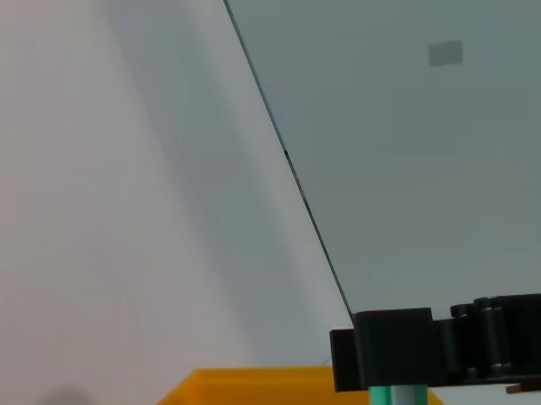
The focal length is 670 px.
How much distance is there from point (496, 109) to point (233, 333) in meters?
0.310

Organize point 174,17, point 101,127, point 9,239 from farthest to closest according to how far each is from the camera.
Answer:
1. point 174,17
2. point 101,127
3. point 9,239

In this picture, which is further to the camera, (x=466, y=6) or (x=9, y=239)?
(x=466, y=6)

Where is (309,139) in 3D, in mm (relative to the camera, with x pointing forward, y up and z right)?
(709, 66, 40)

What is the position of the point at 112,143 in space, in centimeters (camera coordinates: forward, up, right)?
(57.1, 5.0, -13.4)

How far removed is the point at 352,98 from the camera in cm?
66.8

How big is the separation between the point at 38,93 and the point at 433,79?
13.50 inches

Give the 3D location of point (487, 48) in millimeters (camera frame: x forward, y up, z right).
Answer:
(590, 131, 183)

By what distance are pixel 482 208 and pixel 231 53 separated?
0.290 m

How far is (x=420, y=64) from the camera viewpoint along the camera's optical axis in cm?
62.3

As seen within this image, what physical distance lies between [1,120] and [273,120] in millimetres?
303

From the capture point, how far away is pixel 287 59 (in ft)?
2.257

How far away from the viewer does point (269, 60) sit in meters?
0.699

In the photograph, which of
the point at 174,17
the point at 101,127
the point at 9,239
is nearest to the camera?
the point at 9,239

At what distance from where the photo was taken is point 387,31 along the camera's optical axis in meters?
0.627

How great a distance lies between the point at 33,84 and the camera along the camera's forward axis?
0.526 metres

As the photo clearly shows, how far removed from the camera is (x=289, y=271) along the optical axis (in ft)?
2.322

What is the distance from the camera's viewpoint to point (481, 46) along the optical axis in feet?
1.941

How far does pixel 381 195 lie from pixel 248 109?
16.3cm

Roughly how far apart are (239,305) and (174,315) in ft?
0.262

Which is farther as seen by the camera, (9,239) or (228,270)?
(228,270)

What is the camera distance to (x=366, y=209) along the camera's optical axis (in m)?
0.705
